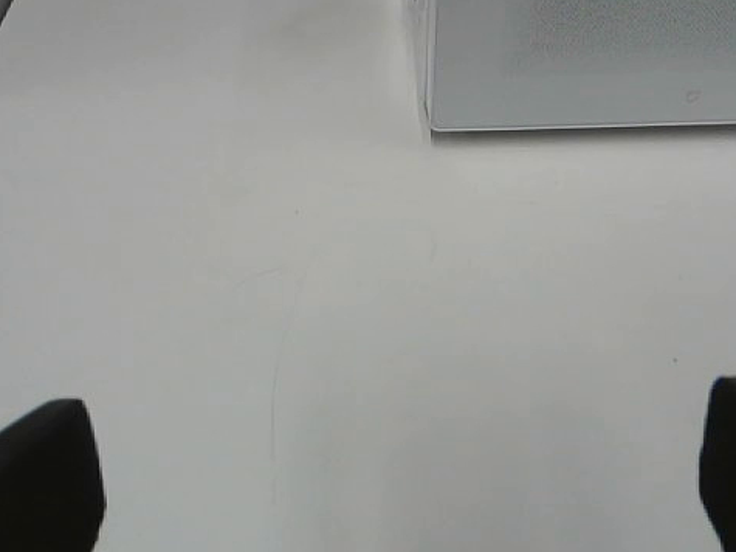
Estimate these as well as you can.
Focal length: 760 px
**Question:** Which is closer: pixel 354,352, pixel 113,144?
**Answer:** pixel 354,352

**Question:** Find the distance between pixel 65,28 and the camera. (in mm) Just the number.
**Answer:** 652

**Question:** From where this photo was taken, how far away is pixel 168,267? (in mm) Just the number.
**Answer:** 475

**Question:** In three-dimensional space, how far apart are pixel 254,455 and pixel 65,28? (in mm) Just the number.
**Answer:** 440

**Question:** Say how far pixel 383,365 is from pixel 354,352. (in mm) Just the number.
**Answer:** 19

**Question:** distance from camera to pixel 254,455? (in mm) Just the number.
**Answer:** 389

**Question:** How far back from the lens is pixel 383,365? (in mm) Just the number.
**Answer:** 421

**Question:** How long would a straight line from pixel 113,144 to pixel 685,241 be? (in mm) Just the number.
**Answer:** 393

